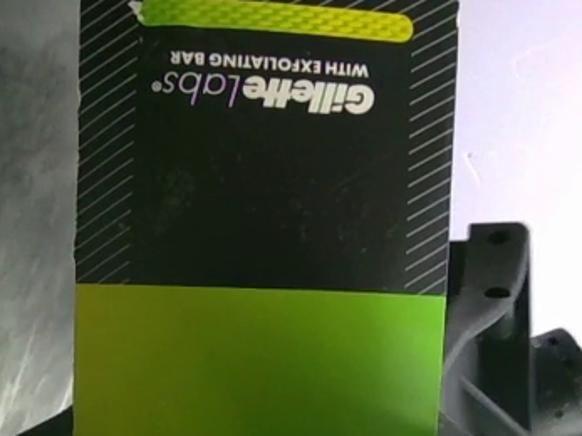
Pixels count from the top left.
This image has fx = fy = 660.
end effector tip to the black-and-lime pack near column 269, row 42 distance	8 centimeters
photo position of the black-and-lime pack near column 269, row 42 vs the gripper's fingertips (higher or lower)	higher
